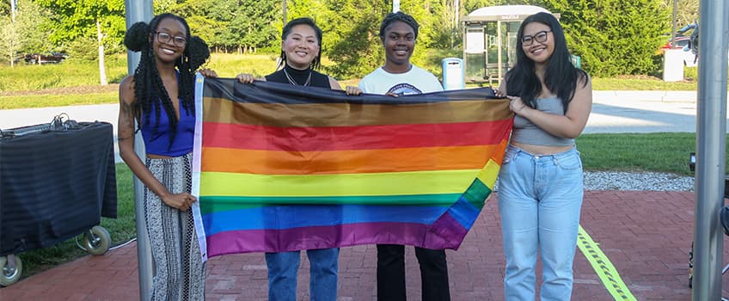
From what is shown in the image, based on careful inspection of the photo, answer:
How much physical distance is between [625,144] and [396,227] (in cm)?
900

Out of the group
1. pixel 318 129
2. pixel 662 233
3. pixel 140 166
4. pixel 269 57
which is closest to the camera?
pixel 140 166

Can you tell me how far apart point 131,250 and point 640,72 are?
91.1 feet

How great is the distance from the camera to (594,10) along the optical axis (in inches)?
1168

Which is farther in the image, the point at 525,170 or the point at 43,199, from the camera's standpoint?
the point at 43,199

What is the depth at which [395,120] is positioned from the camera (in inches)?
171

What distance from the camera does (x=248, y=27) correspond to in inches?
2259

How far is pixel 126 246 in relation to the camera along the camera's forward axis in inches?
268

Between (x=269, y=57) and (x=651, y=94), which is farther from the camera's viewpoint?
(x=269, y=57)

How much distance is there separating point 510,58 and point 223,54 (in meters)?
29.8

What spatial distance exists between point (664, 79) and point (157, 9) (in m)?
20.3

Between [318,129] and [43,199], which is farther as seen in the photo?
[43,199]

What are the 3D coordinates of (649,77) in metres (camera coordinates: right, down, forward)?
(11.86, -3.02, 29.50)

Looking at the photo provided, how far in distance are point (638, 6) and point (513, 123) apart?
28089mm

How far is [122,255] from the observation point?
21.2ft

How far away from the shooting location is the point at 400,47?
426cm

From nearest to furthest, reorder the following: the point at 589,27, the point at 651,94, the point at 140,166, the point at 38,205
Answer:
the point at 140,166 < the point at 38,205 < the point at 651,94 < the point at 589,27

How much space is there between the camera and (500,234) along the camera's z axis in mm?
7023

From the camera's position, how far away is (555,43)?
3812mm

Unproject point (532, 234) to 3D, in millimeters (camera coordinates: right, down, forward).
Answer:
(933, 465, 3934)

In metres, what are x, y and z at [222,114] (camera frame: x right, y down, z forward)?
(-0.82, -0.21, 4.09)

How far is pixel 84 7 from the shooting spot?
28.6 m

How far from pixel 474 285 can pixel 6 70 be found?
3319 cm
